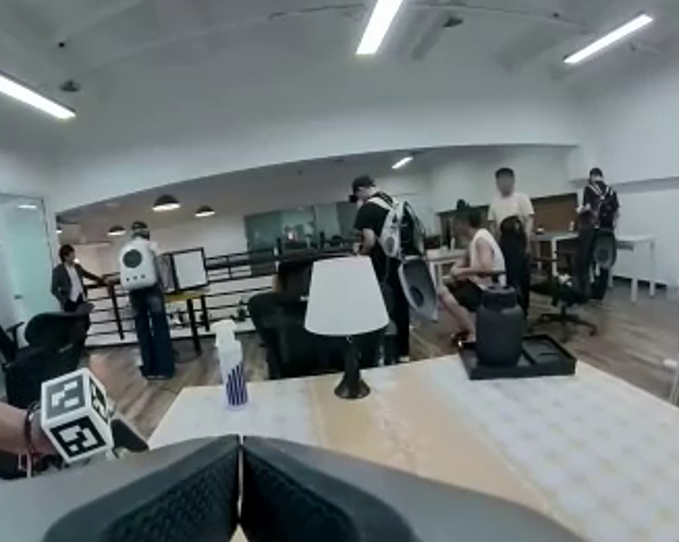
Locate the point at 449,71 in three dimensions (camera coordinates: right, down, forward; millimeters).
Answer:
(1584, -2624, 3953)

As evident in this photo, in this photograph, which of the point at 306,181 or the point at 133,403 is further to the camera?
the point at 306,181

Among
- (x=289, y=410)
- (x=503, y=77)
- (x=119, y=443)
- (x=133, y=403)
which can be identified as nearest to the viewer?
(x=119, y=443)

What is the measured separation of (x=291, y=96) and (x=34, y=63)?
9.989ft

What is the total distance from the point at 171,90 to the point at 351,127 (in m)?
2.351

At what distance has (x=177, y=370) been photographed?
2817 millimetres

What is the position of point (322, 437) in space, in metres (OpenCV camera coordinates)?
(-0.022, 0.358, 0.637)

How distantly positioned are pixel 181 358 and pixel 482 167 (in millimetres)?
5625

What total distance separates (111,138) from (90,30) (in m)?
1.491

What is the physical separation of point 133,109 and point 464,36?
4.306m

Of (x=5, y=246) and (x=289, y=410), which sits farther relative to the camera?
(x=5, y=246)

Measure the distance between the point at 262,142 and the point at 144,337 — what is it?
2645mm

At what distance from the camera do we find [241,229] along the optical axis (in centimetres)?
535.7

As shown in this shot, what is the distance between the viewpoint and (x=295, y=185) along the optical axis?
5405 millimetres

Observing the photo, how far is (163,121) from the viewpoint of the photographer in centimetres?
336.6

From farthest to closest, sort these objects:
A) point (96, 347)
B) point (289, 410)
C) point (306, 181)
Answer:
1. point (306, 181)
2. point (96, 347)
3. point (289, 410)

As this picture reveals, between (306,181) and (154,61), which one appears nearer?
(154,61)

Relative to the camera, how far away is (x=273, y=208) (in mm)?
5377

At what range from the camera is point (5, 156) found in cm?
230.7

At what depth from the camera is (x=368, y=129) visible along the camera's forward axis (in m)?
3.833

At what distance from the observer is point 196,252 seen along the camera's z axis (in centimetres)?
316.4

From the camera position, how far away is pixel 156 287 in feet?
8.385

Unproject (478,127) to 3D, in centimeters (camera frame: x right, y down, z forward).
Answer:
(191.4, -187.5, 408.9)
